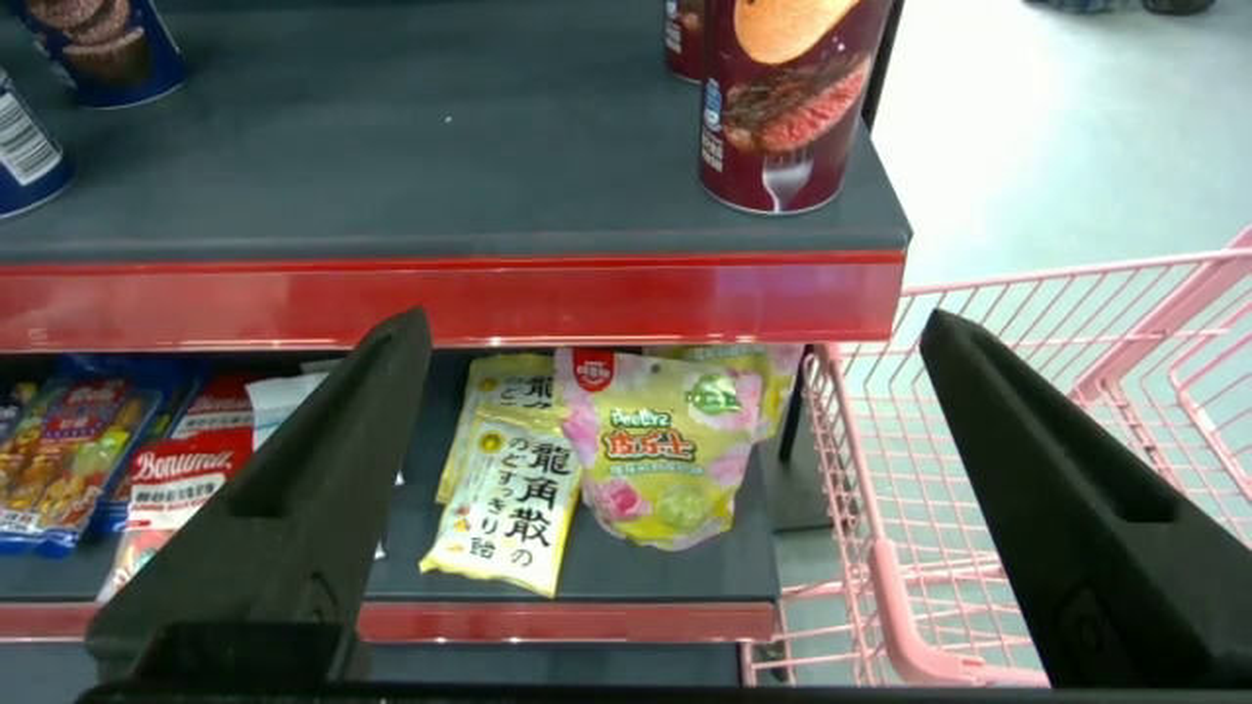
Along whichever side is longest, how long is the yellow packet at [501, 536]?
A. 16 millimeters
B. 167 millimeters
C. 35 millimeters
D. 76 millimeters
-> B
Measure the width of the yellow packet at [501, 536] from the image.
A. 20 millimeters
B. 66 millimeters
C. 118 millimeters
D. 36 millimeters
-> C
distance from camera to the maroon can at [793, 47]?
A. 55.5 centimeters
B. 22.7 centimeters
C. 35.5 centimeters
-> B
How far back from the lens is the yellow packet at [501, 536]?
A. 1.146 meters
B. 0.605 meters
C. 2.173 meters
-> B
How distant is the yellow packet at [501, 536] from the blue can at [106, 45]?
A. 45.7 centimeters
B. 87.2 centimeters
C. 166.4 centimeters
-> A
